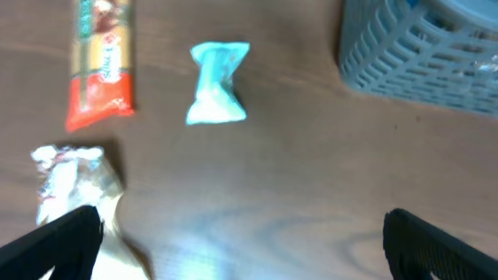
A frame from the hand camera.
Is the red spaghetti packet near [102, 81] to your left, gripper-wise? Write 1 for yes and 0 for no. 1
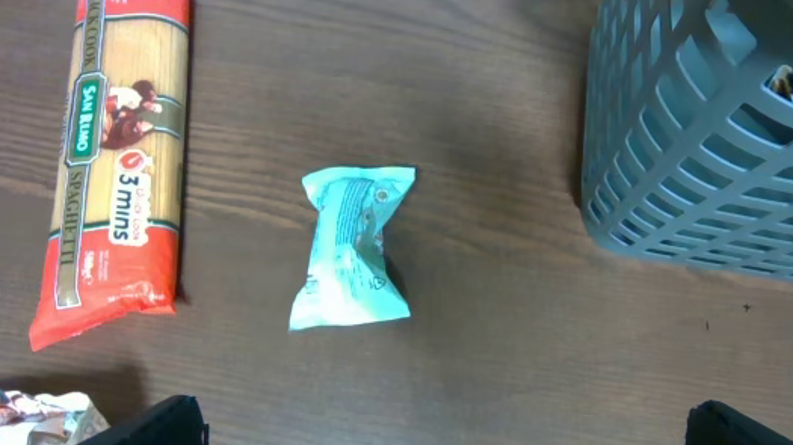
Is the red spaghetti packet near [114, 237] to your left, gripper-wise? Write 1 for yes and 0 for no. 1
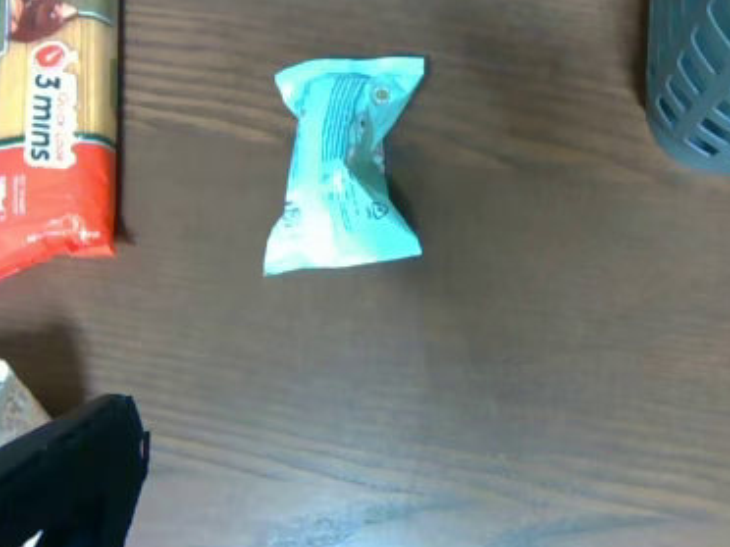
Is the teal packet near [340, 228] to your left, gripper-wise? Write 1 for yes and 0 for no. 1
